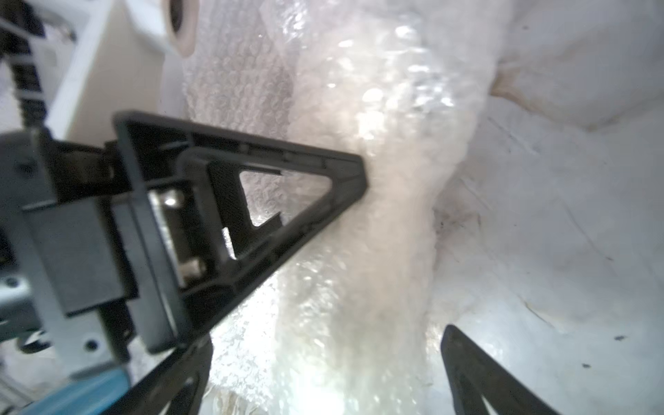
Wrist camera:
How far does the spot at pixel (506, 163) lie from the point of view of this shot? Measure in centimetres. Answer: 12.7 cm
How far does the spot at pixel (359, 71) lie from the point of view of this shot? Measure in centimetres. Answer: 8.9 cm
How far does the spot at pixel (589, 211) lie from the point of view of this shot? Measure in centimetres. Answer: 11.4 cm
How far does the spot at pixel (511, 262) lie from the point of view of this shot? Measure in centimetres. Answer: 12.7 cm
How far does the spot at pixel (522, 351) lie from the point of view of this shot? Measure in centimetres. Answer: 12.6 cm
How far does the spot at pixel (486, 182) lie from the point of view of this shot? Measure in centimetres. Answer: 13.1 cm
